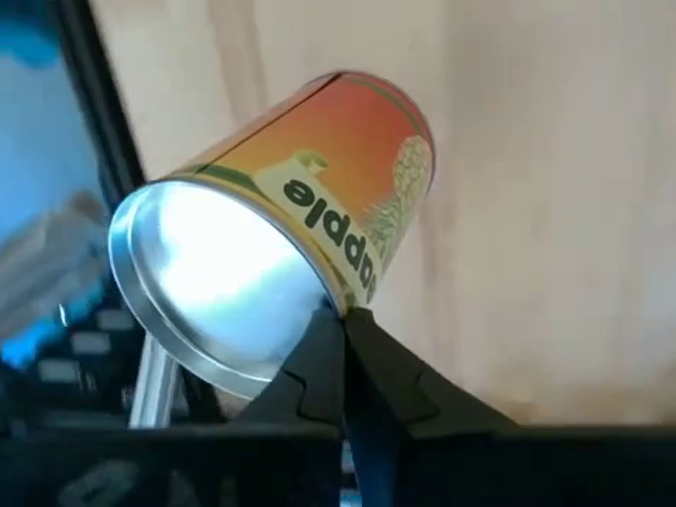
> camera to the orange can near x=293, y=241 distance pls
Roughly is fine.
9 centimetres
> Let me check the distance from the orange can near x=293, y=241 to the point at x=555, y=78. Roughly is fine.
18 centimetres
> Find the distance between the point at x=248, y=120 and the camera. Roughly is fine.
26 centimetres
